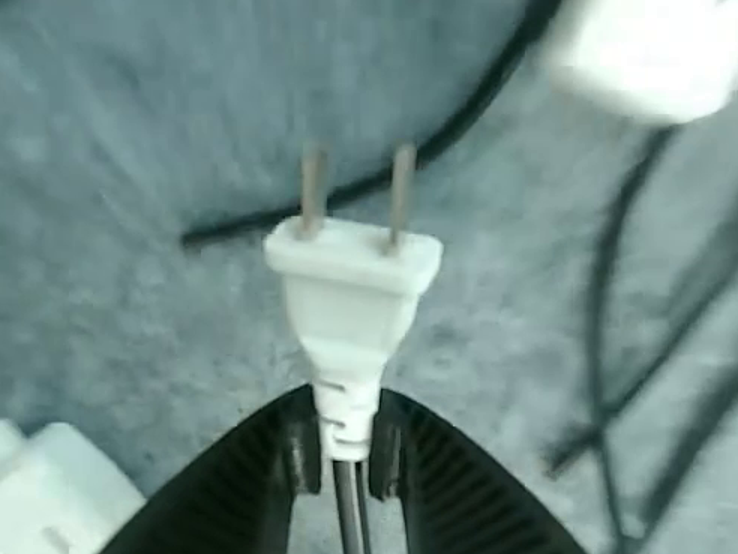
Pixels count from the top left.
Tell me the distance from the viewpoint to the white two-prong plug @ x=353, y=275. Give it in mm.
101 millimeters
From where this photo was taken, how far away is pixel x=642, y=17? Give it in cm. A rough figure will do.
11 centimeters
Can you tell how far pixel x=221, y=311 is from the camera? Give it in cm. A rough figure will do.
14 centimeters
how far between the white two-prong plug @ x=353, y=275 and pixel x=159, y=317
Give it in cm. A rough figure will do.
6 centimeters
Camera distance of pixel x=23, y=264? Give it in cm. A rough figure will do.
14 centimeters
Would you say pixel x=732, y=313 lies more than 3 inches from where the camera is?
yes
